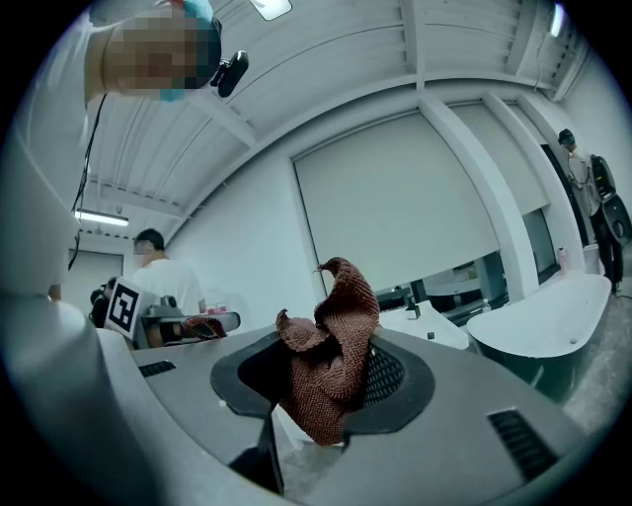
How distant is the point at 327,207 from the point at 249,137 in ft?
3.672

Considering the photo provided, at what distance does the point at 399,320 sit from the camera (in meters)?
0.809

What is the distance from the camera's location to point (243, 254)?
1451 mm

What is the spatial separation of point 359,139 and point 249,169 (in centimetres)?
133.1

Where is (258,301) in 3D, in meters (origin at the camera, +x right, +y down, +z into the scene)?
(-0.590, 0.472, 1.307)

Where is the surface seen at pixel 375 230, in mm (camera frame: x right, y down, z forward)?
(439, -168, 1150)

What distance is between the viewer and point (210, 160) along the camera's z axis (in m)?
1.465

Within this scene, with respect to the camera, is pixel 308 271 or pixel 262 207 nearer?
pixel 308 271

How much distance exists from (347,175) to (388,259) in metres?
0.846

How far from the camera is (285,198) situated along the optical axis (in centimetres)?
132.1

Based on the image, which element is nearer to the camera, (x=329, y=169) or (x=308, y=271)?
(x=308, y=271)

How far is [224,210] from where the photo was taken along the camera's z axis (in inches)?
66.74

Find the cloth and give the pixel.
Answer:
[331,346]

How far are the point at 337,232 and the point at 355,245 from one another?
193 mm

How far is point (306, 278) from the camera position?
1.141 meters

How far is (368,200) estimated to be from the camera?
3.928 ft

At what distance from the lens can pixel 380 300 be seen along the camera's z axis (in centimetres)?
158.3

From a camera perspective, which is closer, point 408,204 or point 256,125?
point 408,204
